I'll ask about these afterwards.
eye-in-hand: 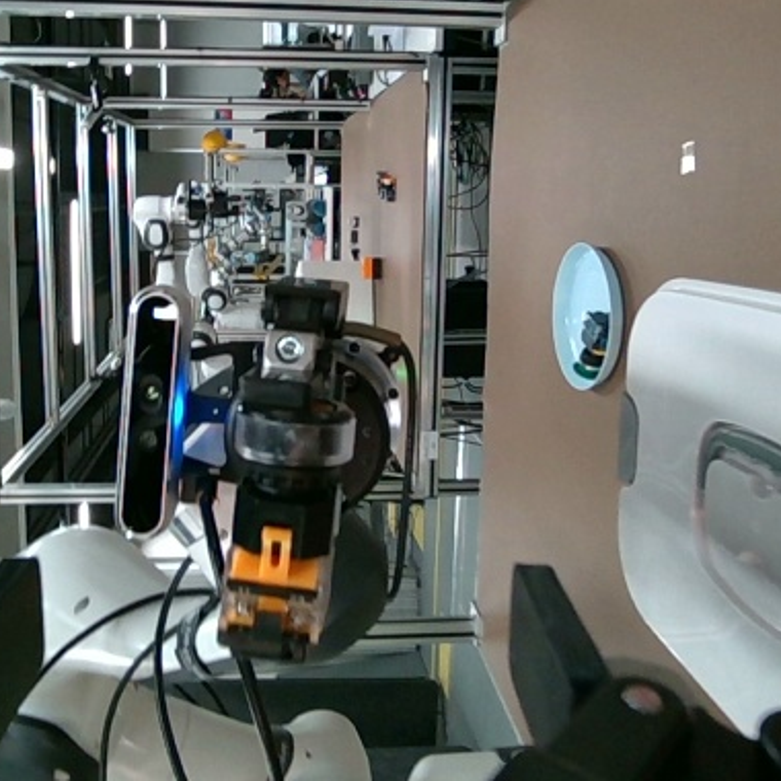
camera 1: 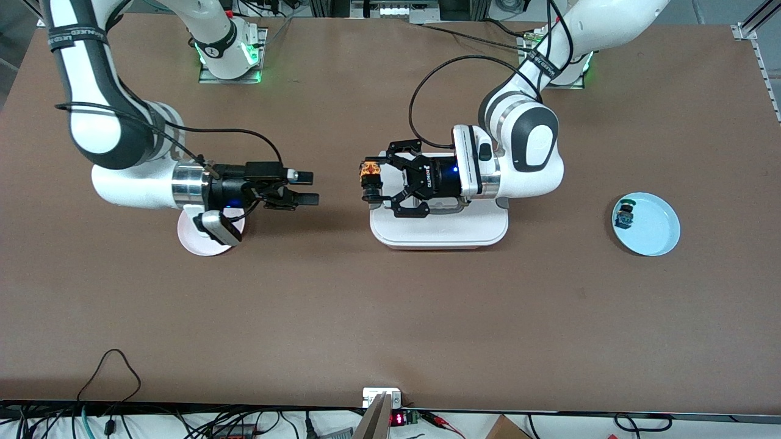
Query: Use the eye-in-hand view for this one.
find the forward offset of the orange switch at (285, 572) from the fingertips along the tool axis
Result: 107 millimetres.
